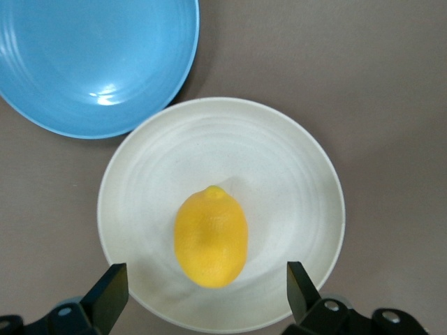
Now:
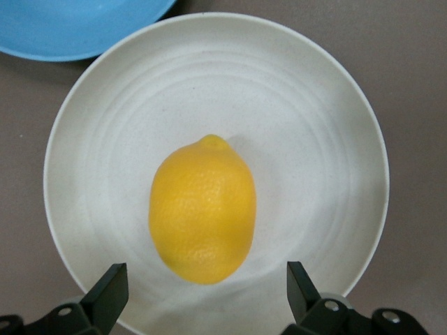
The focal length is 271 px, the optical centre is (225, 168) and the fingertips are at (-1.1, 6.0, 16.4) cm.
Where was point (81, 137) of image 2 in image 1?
[119, 187]
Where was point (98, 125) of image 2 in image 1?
[130, 177]
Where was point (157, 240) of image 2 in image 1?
[181, 261]
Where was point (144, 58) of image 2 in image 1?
[160, 128]
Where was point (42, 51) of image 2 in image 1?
[87, 132]
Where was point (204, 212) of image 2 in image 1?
[211, 244]
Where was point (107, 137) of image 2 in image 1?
[137, 184]
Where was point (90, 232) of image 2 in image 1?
[131, 251]
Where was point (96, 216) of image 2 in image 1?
[135, 240]
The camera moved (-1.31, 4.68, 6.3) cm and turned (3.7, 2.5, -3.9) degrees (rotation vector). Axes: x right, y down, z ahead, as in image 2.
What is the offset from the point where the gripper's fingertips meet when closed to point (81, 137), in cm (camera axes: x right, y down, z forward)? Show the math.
In image 1: (119, 187)
Lens distortion: small
Without the rotation = (119, 187) rotated by (-3.7, -2.5, 3.9) degrees = (103, 197)
Shift in y = 197 − 137 = 60 px
Pixels from centre = 197 − 168 = 29 px
Depth = (focal length × move down − pixels from centre × move ahead) / shift = (271 × 4.68 − 29 × 6.3) / 60 = (1268.28 − 182.7) / 60 = 1085.58 / 60 = 18.1 cm
Right of the camera = (x − centre x) × depth / focal length = (81 − 225) × 18.1 / 271 = -9.6 cm
Down from the camera = (y − centre y) × depth / focal length = (137 − 168) × 18.1 / 271 = -2.1 cm
From the fingertips = (right, down, depth) − fingertips = (-9.6, -2.1, 18.1) − (-1.1, 6.0, 16.4) = (-8.5, -8.1, 1.7) cm
Would the fingertips close on that exact spot? no
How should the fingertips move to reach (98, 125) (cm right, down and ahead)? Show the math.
In image 1: (130, 177)
Lens distortion: small
Without the rotation = (130, 177) rotated by (-3.7, -2.5, 3.9) degrees = (115, 188)
Shift in y = 188 − 125 = 63 px
Pixels from centre = 188 − 168 = 20 px
Depth = (focal length × move down − pixels from centre × move ahead) / shift = (271 × 4.68 − 20 × 6.3) / 63 = (1268.28 − 126) / 63 = 1142.28 / 63 = 18.1 cm
Right of the camera = (x − centre x) × depth / focal length = (98 − 225) × 18.1 / 271 = -8.5 cm
Down from the camera = (y − centre y) × depth / focal length = (125 − 168) × 18.1 / 271 = -2.9 cm
From the fingertips = (right, down, depth) − fingertips = (-8.5, -2.9, 18.1) − (-1.1, 6.0, 16.4) = (-7.4, -8.9, 1.7) cm
Would the fingertips close on that exact spot? no
